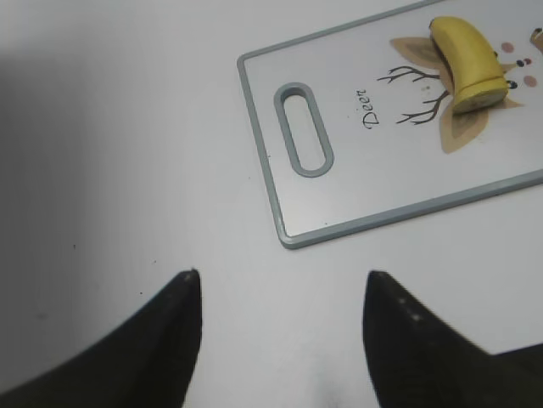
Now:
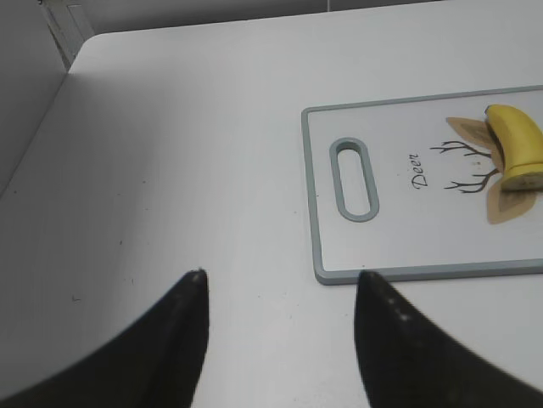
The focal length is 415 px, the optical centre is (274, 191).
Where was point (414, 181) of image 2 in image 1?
[365, 121]
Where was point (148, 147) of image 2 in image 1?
[78, 132]
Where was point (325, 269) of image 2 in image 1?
[289, 234]
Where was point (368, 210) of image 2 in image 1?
[323, 162]
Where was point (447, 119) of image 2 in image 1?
[391, 41]
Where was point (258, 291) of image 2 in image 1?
[226, 270]
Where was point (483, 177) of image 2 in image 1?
[433, 102]
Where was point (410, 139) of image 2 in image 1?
[355, 73]
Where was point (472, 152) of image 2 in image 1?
[420, 76]
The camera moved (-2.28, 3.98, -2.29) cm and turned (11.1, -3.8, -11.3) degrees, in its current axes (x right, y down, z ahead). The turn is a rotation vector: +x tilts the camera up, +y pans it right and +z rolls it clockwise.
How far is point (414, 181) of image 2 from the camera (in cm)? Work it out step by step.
In image 1: (365, 121)
Lens distortion: small
Without the rotation = (365, 121) rotated by (-11.1, 3.8, 11.3) degrees = (397, 223)
Shift in y = 223 − 181 = 42 px
Pixels from centre = 223 − 191 = 32 px
Depth = (focal length × move down − pixels from centre × move ahead) ÷ shift = (415 × 3.98 − 32 × (-2.29)) ÷ 42 = (1651.7 − (-73.28)) ÷ 42 = 1724.98 ÷ 42 = 41.1 cm
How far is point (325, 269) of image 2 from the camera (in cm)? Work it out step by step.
In image 1: (289, 234)
Lens distortion: small
Without the rotation = (289, 234) rotated by (-11.1, 3.8, 11.3) degrees = (300, 323)
Shift in y = 323 − 269 = 54 px
Pixels from centre = 323 − 191 = 132 px
Depth = (focal length × move down − pixels from centre × move ahead) ÷ shift = (415 × 3.98 − 132 × (-2.29)) ÷ 54 = (1651.7 − (-302.28)) ÷ 54 = 1953.98 ÷ 54 = 36.2 cm
